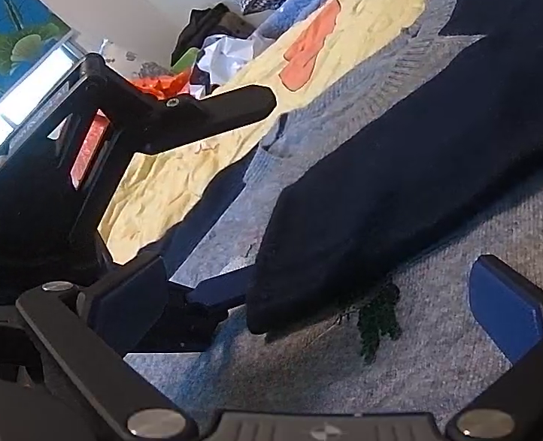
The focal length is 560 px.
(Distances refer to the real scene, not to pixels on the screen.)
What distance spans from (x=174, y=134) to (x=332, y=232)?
81mm

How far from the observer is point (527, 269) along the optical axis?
147 mm

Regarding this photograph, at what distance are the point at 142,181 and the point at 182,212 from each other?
28.1cm

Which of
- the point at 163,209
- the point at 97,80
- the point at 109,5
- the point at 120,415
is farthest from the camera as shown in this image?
the point at 109,5

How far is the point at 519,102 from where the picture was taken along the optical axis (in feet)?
0.596

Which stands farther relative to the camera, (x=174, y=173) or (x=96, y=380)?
(x=174, y=173)

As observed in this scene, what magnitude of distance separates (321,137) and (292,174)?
3.2 centimetres

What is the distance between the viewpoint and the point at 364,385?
6.98 inches

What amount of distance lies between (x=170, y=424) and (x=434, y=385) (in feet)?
0.358

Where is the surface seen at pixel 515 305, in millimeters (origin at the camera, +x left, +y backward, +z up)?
(-46, -99, -17)

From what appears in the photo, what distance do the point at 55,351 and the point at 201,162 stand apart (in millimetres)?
529

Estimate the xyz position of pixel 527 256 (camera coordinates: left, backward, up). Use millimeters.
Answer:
(-73, -150, -12)

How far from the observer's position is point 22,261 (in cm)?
20.9

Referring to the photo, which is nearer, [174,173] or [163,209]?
[163,209]

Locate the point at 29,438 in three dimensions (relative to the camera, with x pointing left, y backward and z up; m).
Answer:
(0.027, -0.056, -0.025)

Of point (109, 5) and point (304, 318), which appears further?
point (109, 5)

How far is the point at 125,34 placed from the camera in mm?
2816

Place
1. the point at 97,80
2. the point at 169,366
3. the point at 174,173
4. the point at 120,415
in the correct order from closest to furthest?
the point at 120,415 < the point at 97,80 < the point at 169,366 < the point at 174,173

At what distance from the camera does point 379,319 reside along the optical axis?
0.194 metres

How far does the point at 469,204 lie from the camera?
0.181 meters

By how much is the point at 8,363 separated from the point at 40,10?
9.563 ft

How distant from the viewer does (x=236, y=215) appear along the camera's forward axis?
408 mm

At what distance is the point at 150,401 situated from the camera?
0.219ft
